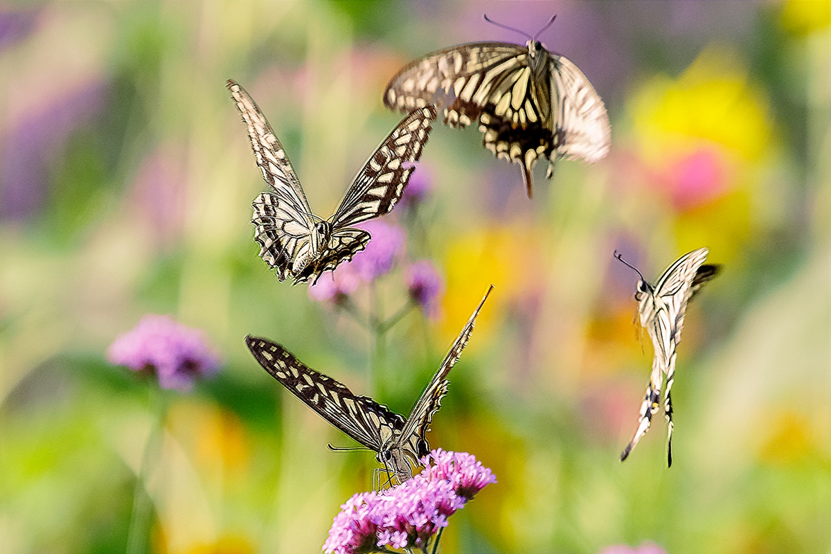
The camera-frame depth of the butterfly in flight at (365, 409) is 28.2 cm.
